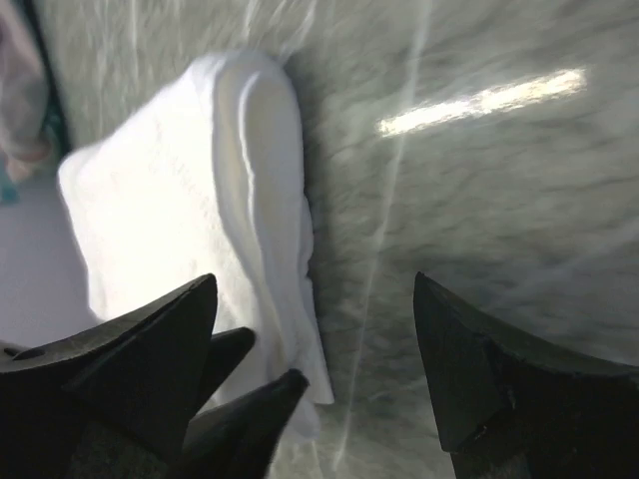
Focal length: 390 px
The spot at (x=63, y=26) is how far from the camera?
[A] 415mm [B] 1098mm [C] 675mm
[A]
camera to the spot at (x=73, y=170) distance pls
[A] 400mm [B] 1587mm [C] 3162mm [D] 797mm
[A]
Tell me if the spot at (x=450, y=371) is farther away than the spot at (x=407, y=461).
[A] Yes [B] No
[B]
Determine whether the spot at (x=34, y=337) or the spot at (x=137, y=390) is closer to the camera.
[A] the spot at (x=137, y=390) [B] the spot at (x=34, y=337)
[A]
Find the distance between the spot at (x=589, y=73) and the camera.
[A] 56mm [B] 107mm
[B]
how far between the spot at (x=63, y=26) and the spot at (x=34, y=337)
[A] 520mm [B] 244mm
[A]
